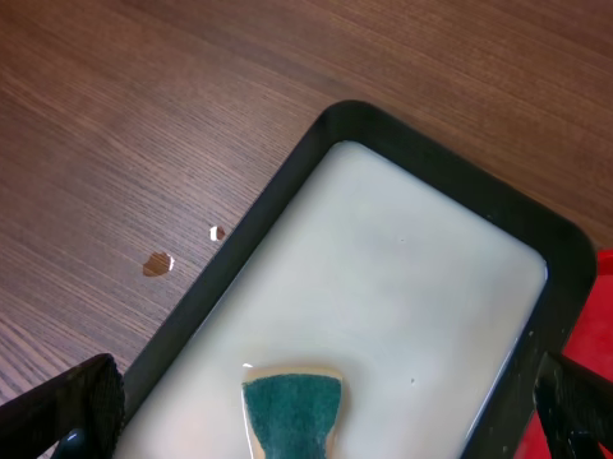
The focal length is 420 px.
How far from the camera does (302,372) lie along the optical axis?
25.0cm

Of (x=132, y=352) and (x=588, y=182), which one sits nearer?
(x=132, y=352)

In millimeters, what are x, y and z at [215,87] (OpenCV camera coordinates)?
(-68, -106, 313)

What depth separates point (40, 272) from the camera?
27.4cm

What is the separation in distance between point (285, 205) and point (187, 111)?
107 mm

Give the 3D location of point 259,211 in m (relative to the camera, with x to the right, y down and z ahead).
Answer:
(-0.027, -0.011, 0.249)

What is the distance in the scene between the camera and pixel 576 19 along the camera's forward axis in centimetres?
32.6

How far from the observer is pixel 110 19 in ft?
1.09

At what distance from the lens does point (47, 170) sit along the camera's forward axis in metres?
0.30

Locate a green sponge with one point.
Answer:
(294,411)

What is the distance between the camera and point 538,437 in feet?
0.78

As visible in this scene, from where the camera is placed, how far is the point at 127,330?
262 mm

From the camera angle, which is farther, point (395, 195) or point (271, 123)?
point (271, 123)

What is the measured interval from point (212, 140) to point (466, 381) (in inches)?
9.17

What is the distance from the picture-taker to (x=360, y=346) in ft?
0.83

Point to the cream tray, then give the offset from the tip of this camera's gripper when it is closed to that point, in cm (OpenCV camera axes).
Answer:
(432, 147), offset (7.3, -8.5, 15.7)

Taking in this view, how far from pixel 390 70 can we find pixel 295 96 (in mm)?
76

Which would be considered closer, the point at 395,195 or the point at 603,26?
the point at 395,195

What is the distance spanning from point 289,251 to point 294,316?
4.2 cm
